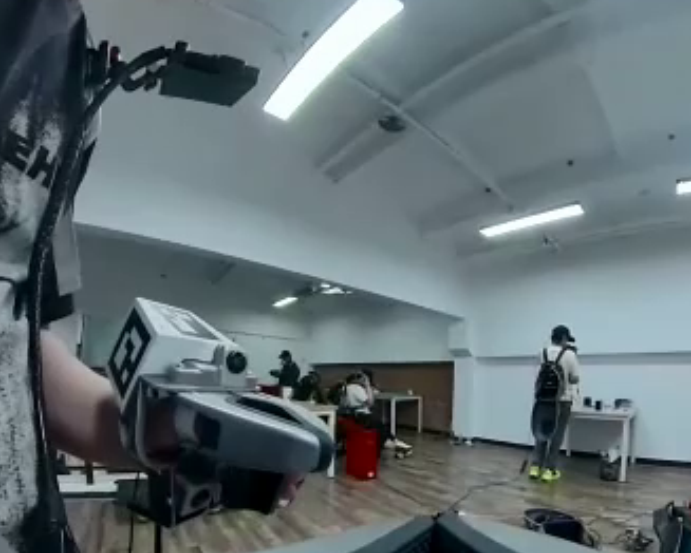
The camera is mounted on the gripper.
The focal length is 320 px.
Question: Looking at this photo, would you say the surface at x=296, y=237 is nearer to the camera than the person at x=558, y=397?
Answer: No.

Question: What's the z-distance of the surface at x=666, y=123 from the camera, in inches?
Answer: 77 inches from the camera.

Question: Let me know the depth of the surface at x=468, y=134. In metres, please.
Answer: I'd say 3.00 metres.

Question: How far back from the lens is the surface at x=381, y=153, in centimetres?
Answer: Its depth is about 329 centimetres.

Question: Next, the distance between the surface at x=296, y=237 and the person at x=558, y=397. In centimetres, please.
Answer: That's roughly 317 centimetres.

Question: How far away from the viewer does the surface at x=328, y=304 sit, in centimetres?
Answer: 651 centimetres, roughly.

